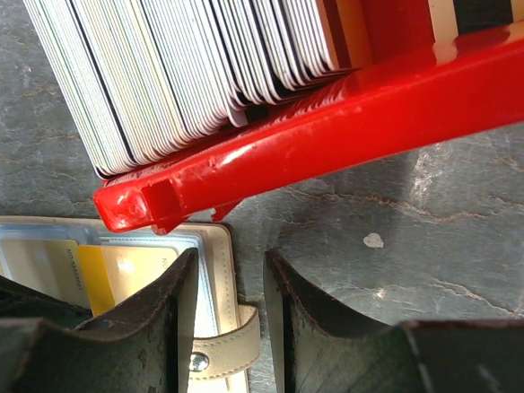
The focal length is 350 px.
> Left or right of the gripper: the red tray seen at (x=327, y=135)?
Right.
